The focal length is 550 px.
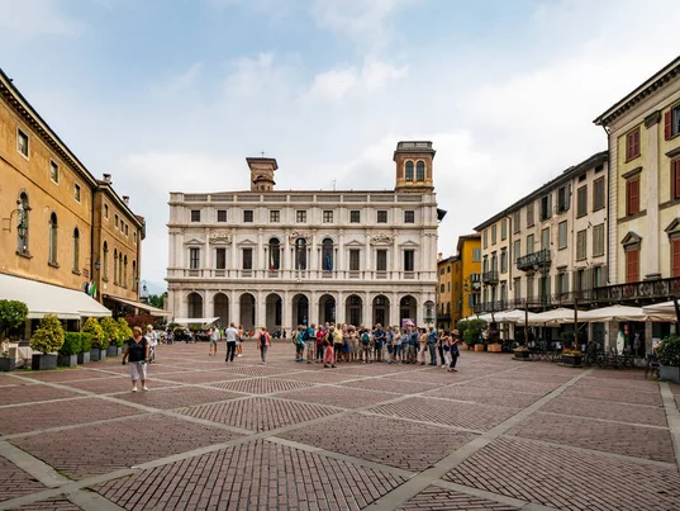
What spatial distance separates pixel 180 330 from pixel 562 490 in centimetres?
4584

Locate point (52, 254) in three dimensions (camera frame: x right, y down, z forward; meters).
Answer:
(-13.36, -0.06, 25.94)

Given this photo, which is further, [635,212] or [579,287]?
[579,287]

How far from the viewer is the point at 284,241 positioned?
57801mm

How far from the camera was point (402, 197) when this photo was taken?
189 ft

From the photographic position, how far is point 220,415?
986cm

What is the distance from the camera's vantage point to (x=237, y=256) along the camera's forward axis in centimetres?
5796

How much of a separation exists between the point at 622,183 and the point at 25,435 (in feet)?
92.3

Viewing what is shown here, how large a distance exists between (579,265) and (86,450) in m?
30.7

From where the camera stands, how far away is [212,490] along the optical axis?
5733 millimetres

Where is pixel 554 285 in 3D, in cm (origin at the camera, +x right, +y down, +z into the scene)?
(1421, 202, 3617)

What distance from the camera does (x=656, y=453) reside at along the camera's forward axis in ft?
24.0

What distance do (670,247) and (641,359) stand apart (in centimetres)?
503

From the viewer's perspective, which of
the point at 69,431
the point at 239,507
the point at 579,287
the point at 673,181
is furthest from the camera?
the point at 579,287

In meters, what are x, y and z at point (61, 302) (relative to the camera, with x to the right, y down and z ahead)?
(-10.93, 1.84, 21.89)

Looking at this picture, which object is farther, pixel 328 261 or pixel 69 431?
pixel 328 261

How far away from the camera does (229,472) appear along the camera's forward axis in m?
6.36

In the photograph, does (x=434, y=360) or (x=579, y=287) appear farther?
(x=579, y=287)

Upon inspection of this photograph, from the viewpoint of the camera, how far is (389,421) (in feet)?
30.7

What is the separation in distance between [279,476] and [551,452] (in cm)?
375

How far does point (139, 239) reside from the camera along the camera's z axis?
167 ft

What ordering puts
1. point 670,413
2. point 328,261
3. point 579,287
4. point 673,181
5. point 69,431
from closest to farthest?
1. point 69,431
2. point 670,413
3. point 673,181
4. point 579,287
5. point 328,261

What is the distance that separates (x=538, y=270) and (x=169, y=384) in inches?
1163
